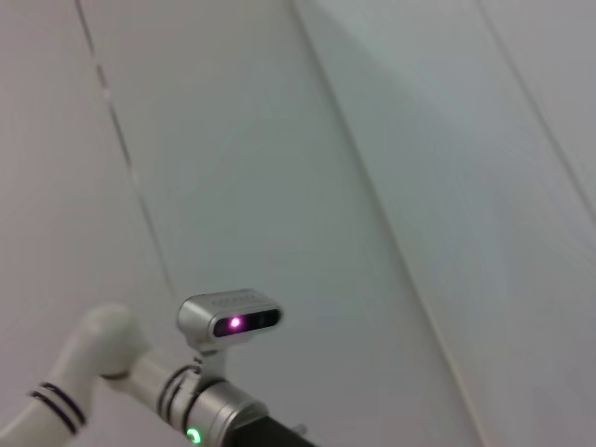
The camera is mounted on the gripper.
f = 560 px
[request] Depth order question: does the surface at (254, 20) come after the surface at (430, 69) going away from the camera? Write 1 for yes and 0 for no.
[reply] 1
[request] Order the surface at (559, 144) and the surface at (358, 89) by distance to the camera: which is closest?
[reply] The surface at (559, 144).
[request] Estimate the camera's range to the surface at (530, 231).
[reply] 746 mm.
[request] How far off is the surface at (539, 148) from whoever took this picture?
[reply] 696 mm.
[request] Range to the surface at (56, 163)?
[reply] 912 mm.
[request] need distance the surface at (430, 69) to the surface at (56, 163)
[reply] 604 mm.
